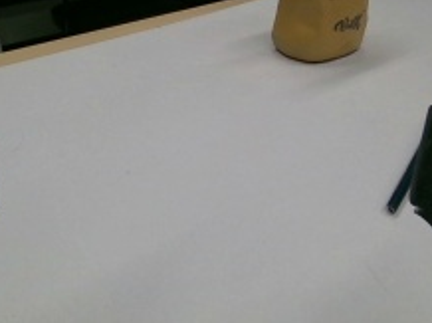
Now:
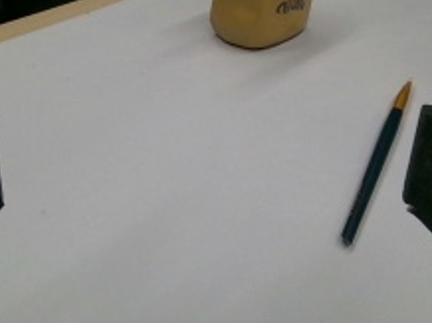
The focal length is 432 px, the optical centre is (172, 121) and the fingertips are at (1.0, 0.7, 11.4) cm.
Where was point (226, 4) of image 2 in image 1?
[288, 21]
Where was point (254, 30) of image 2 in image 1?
[312, 45]
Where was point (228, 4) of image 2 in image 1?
[290, 21]
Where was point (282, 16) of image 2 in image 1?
[338, 34]
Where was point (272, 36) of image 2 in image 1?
[328, 52]
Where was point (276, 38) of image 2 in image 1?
[332, 54]
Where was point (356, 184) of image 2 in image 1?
[394, 183]
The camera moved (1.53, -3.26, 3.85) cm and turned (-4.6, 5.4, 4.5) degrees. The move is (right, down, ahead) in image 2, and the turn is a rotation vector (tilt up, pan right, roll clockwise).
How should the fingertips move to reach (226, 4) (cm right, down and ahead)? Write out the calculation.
In image 1: (288, 21)
Lens distortion: small
Without the rotation = (288, 21) rotated by (4.6, -5.4, -4.5) degrees = (238, -21)
Disparity in y = -21 − 4 = -25 px
Pixels from centre = -21 − 121 = -142 px
Depth = (focal length × move down − pixels from centre × move ahead) ÷ disparity = (432 × (-3.26) − (-142) × 3.85) ÷ (-25) = (-1408.32 − (-546.7)) ÷ (-25) = -861.62 ÷ (-25) = 34.5 cm
Right of the camera = (x − centre x) × depth ÷ focal length = (226 − 172) × 34.5 ÷ 432 = 4.3 cm
Down from the camera = (y − centre y) × depth ÷ focal length = (4 − 121) × 34.5 ÷ 432 = -9.3 cm
From the fingertips = (right, down, depth) − fingertips = (4.3, -9.3, 34.5) − (1.0, 0.7, 11.4) = (3.3, -10.0, 23.1) cm
Between the fingers? no
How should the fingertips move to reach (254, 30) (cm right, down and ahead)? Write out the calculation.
In image 1: (312, 45)
Lens distortion: small
Without the rotation = (312, 45) rotated by (4.6, -5.4, -4.5) degrees = (263, 2)
Disparity in y = 2 − 30 = -28 px
Pixels from centre = 2 − 121 = -119 px
Depth = (focal length × move down − pixels from centre × move ahead) ÷ disparity = (432 × (-3.26) − (-119) × 3.85) ÷ (-28) = (-1408.32 − (-458.15)) ÷ (-28) = -950.17 ÷ (-28) = 33.9 cm
Right of the camera = (x − centre x) × depth ÷ focal length = (254 − 172) × 33.9 ÷ 432 = 6.4 cm
Down from the camera = (y − centre y) × depth ÷ focal length = (30 − 121) × 33.9 ÷ 432 = -7.1 cm
From the fingertips = (right, down, depth) − fingertips = (6.4, -7.1, 33.9) − (1.0, 0.7, 11.4) = (5.4, -7.8, 22.5) cm
Between the fingers? no
